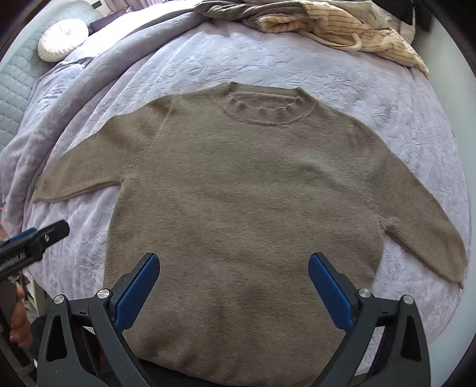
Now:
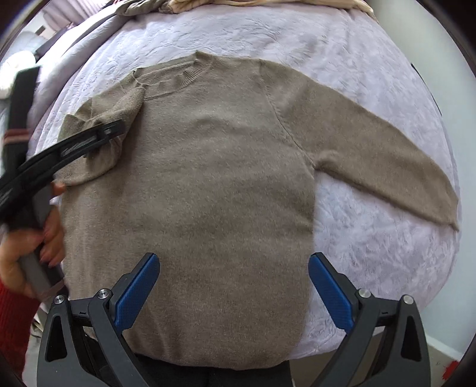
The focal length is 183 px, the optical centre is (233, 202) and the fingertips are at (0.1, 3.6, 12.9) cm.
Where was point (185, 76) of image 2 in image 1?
[288, 112]
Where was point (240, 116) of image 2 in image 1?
[338, 172]
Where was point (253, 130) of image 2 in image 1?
[347, 189]
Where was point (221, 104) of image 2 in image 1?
[321, 155]
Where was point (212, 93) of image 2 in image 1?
[314, 140]
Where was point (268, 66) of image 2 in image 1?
[360, 127]
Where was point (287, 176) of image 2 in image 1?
[368, 236]
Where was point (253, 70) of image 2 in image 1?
[348, 128]
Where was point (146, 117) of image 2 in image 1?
[246, 142]
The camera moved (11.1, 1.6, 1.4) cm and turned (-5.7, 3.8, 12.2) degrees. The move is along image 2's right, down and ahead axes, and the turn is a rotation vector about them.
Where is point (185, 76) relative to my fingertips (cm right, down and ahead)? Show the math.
Match in image 1: (288, 112)
Lens distortion: too large to triangulate
Depth: about 23.2 cm
Right of the camera: about -7.7 cm
Down from the camera: about -20.0 cm
From the fingertips = (right, down, depth) - fingertips = (-7.7, -20.0, 23.2) - (0.1, 3.6, 12.9) = (-7.8, -23.6, 10.3) cm
Would the fingertips close on that exact spot? no
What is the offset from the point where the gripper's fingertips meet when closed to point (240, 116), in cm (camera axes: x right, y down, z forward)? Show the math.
Match in image 1: (338, 172)
Lens distortion: too large to triangulate
Depth: about 21.6 cm
Right of the camera: about 0.9 cm
Down from the camera: about -11.1 cm
From the fingertips = (right, down, depth) - fingertips = (0.9, -11.1, 21.6) - (0.1, 3.6, 12.9) = (0.8, -14.7, 8.7) cm
Would the fingertips close on that exact spot? no
